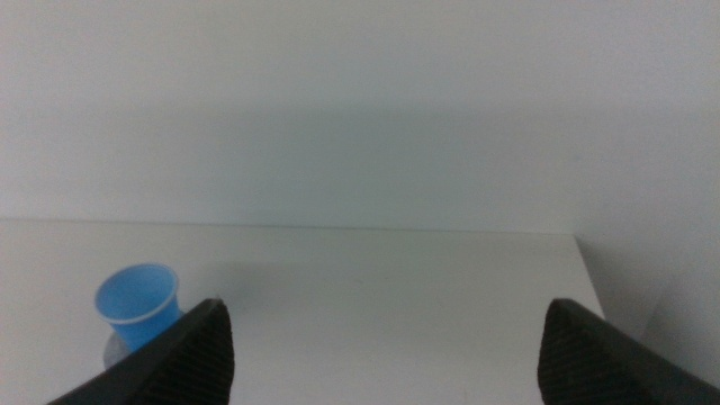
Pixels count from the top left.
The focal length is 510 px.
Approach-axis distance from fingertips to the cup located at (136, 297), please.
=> 31.8 cm.
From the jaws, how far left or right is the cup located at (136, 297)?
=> Left 21.6 cm.
